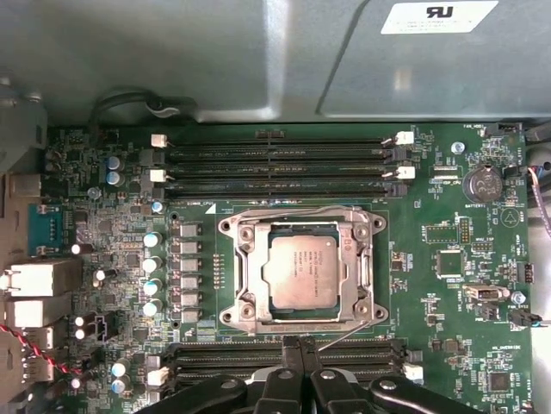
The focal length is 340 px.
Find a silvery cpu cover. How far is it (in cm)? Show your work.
Position in the image: (251, 276)
Opposite edges: (234, 272), (371, 269)
Size in the image = √((371 - 234)² + (272 - 269)²) = 137 px
Real size ≈ 8.3 cm
Distance = focal length · real size / size in the image = 340 · 8.3 / 137 = 20.6 cm
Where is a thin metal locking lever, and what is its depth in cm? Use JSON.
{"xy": [349, 335], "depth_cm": 20.9}
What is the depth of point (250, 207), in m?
0.211
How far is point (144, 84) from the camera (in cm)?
16.4
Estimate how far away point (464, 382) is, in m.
0.210
